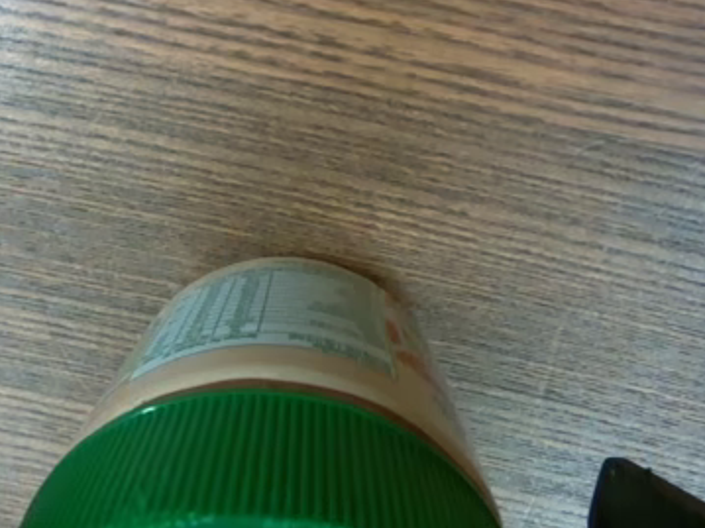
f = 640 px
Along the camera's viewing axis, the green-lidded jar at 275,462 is 64 mm out.
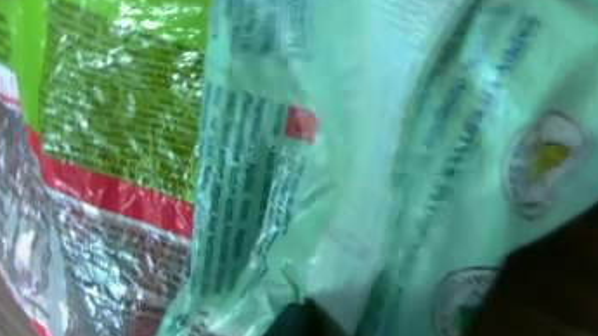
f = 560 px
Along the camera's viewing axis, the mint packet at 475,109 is 60 mm out.
